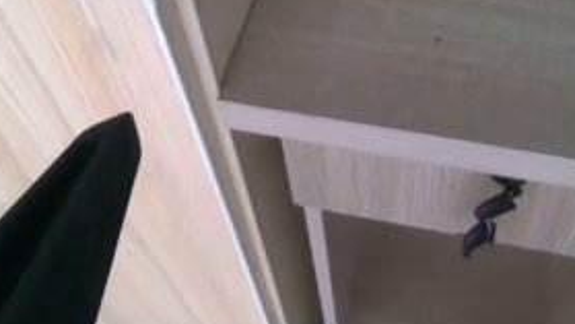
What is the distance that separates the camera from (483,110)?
0.37 metres

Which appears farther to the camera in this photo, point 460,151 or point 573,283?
point 573,283

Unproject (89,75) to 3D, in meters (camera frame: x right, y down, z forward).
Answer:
(-0.109, -0.047, 0.377)

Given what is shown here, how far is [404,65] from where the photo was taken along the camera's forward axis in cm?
39.3

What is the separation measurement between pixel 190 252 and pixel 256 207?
0.09m

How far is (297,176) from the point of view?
18.77 inches

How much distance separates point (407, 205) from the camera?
470 millimetres

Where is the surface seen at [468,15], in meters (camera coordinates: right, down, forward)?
(0.111, -0.090, 0.408)

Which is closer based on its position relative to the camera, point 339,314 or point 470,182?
point 470,182

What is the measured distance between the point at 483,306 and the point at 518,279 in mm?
65

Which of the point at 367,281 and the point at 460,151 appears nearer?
the point at 460,151

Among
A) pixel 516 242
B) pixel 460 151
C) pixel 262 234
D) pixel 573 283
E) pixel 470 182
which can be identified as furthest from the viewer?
pixel 573 283

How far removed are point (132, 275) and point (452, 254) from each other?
483 mm

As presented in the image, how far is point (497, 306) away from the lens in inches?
35.87

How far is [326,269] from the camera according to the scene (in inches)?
26.09

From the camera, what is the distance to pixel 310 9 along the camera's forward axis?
1.374 ft

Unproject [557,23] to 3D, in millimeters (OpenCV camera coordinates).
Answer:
(165, -84, 402)

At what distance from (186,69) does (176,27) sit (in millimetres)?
28

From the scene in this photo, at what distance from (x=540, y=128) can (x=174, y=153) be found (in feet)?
0.73

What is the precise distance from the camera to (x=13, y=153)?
482 mm

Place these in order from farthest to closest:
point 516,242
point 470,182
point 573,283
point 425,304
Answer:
point 425,304 → point 573,283 → point 516,242 → point 470,182

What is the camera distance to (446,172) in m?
0.42

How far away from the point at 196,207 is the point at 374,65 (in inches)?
6.93
